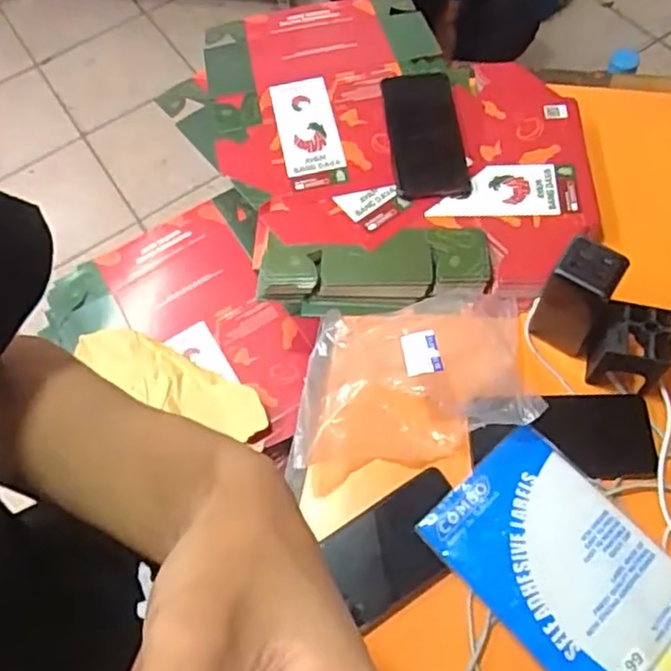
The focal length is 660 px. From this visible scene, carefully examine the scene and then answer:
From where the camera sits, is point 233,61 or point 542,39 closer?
point 233,61

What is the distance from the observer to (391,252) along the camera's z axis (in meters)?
0.674

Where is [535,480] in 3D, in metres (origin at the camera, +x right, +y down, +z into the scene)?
(0.178, 0.128, 0.587)

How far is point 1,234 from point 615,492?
1.734 feet

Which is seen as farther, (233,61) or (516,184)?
(233,61)

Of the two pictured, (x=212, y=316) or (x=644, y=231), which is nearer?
(x=644, y=231)

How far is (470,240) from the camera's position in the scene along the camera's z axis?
67.8 centimetres

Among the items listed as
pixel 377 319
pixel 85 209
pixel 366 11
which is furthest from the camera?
pixel 85 209

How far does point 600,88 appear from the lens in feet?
2.541

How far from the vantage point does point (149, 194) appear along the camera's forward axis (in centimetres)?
199.9

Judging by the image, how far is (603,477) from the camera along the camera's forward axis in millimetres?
602

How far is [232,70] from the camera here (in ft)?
2.636

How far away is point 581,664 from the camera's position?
0.530m

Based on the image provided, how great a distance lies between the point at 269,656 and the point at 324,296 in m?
0.523

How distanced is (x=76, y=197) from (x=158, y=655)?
1940 millimetres

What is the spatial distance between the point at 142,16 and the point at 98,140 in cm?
59.6

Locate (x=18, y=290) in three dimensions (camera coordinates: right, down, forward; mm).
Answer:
(-153, -23, 327)

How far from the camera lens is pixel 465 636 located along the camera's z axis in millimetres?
564

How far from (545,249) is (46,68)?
7.291ft

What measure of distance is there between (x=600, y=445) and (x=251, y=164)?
0.471 m

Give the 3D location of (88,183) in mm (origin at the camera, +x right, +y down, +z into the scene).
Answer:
(-733, -455, 1964)

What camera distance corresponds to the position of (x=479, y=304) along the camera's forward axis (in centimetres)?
67.2

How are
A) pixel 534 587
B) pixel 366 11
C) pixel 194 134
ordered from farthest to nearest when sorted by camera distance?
pixel 366 11 → pixel 194 134 → pixel 534 587
